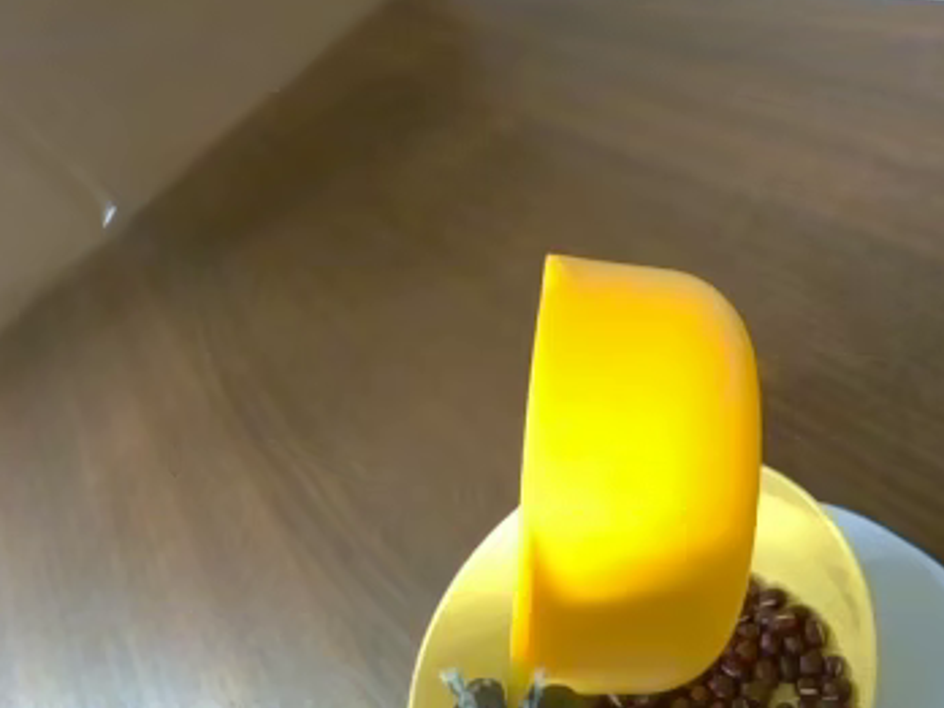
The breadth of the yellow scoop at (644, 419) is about 2.9 cm.
